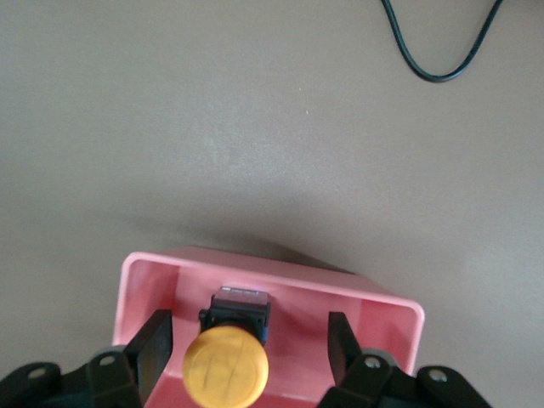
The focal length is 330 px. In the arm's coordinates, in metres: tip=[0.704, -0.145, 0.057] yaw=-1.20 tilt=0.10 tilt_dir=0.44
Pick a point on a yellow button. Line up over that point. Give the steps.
Yellow button: at (225, 367)
Where the gripper would land: (252, 325)
Error right in the picture ≈ -0.010 m
Error up in the picture ≈ -0.010 m
Picture right, in the arm's axes = (cos(yaw), sin(yaw)) = (cos(-1.20), sin(-1.20)) = (0.362, -0.932)
Picture up, in the arm's axes = (-sin(yaw), cos(yaw)) = (0.932, 0.362)
Move = error right × picture right + error up × picture up = -0.010 × (0.362, -0.932) + (-0.010) × (0.932, 0.362) = (-0.013, 0.006) m
Goal = tip + move = (0.704, -0.145) + (-0.013, 0.006) = (0.691, -0.139) m
Length of the move = √((-0.013)² + 0.006²) = 0.014 m
Lined up to begin with (within 0.02 m)? 0.014 < 0.02, so yes
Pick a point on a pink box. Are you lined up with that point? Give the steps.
Pink box: at (272, 275)
Where the gripper would land: (252, 325)
Error right in the picture ≈ 0.011 m
Error up in the picture ≈ 0.027 m
Picture right, in the arm's axes = (cos(yaw), sin(yaw)) = (cos(-1.20), sin(-1.20)) = (0.362, -0.932)
Picture up, in the arm's axes = (-sin(yaw), cos(yaw)) = (0.932, 0.362)
Move = error right × picture right + error up × picture up = 0.011 × (0.362, -0.932) + 0.027 × (0.932, 0.362) = (0.029, 0.000) m
Goal = tip + move = (0.704, -0.145) + (0.029, 0.000) = (0.733, -0.145) m
Length of the move = √(0.029² + 0.000²) = 0.029 m
Lined up (within 0.02 m)? 0.029 ≥ 0.02, so no
